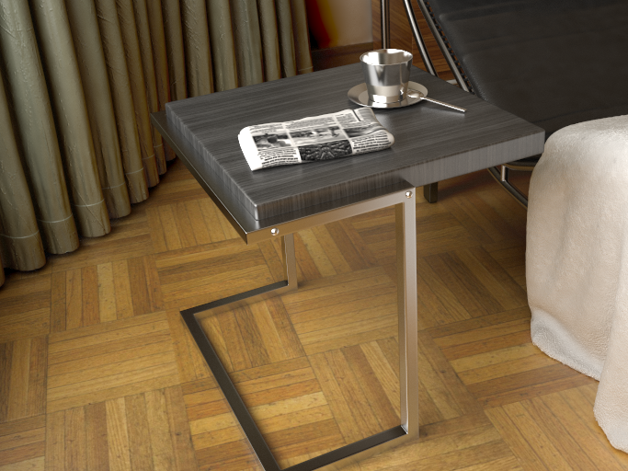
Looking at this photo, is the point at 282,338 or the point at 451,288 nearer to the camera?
the point at 282,338

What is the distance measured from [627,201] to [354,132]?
0.46 metres

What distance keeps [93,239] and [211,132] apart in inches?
34.5

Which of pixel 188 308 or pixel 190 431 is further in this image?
pixel 188 308

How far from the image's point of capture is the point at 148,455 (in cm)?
149

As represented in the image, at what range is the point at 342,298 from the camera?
1.87 meters

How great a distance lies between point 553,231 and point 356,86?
47cm

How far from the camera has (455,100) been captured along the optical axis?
4.86ft

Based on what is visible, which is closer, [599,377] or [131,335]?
[599,377]

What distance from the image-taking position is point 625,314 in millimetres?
1376

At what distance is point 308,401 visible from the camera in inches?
62.6

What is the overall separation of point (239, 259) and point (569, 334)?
797 millimetres

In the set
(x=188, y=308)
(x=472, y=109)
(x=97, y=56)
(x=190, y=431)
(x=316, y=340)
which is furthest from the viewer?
(x=97, y=56)

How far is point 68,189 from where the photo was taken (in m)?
2.09

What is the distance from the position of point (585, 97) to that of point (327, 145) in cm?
88

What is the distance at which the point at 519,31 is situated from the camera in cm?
199

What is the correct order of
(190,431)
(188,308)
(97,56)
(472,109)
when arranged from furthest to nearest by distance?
(97,56), (188,308), (190,431), (472,109)

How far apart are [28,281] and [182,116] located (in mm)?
763

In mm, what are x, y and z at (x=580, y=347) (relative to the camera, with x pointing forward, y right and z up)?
(1637, 514, -211)

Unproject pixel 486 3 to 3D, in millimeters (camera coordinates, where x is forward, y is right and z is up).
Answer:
(2029, 441, 588)

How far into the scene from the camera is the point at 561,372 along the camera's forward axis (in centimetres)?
163

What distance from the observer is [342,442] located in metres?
1.50

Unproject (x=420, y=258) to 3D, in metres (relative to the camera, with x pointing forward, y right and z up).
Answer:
(2.00, 0.26, -0.05)
